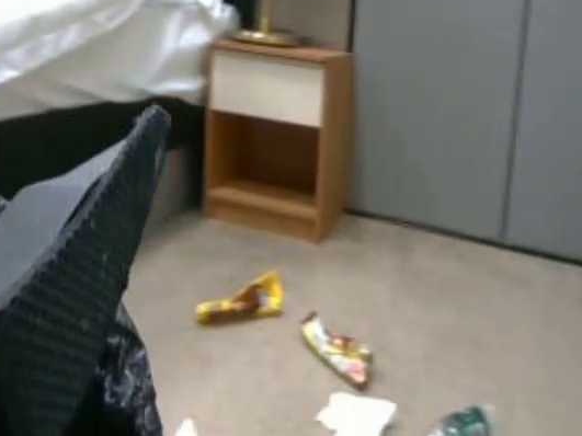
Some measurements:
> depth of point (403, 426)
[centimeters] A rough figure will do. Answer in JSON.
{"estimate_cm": 88}
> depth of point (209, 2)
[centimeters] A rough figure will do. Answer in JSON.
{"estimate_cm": 159}
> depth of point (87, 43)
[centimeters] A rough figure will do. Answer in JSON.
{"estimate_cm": 116}
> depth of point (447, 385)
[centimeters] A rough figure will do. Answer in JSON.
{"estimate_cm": 98}
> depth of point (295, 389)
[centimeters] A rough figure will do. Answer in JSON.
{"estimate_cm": 96}
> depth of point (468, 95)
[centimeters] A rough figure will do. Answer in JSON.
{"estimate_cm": 158}
